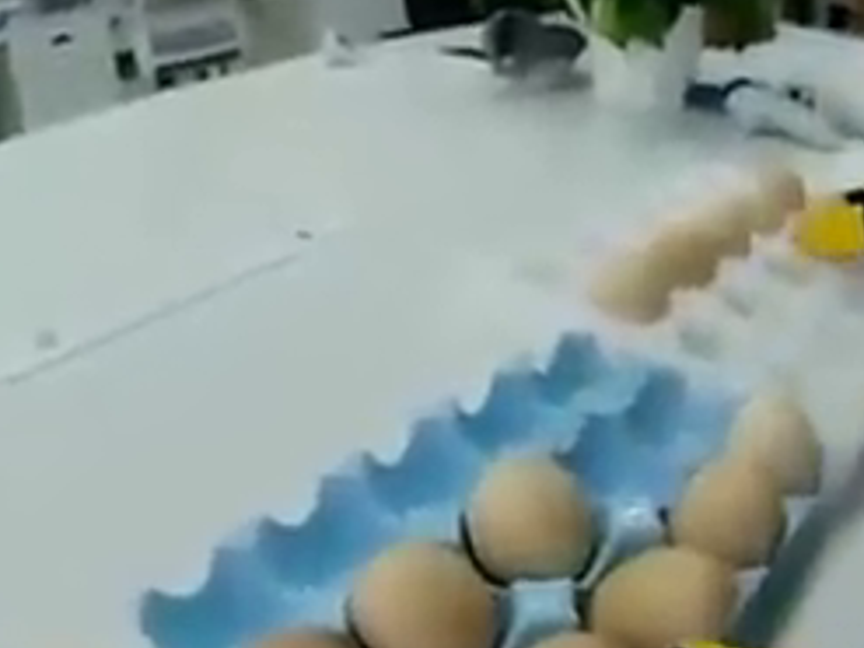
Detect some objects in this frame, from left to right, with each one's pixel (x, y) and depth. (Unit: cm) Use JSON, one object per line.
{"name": "white cabinet", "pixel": [61, 68], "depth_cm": 232.0}
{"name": "brown egg", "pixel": [526, 520], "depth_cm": 22.5}
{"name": "brown egg", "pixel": [627, 288], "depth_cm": 35.8}
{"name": "brown egg", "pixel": [687, 253], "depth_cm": 38.8}
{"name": "brown egg", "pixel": [732, 509], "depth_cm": 22.1}
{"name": "brown egg", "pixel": [774, 432], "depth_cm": 25.4}
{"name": "brown egg", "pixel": [781, 194], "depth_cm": 46.4}

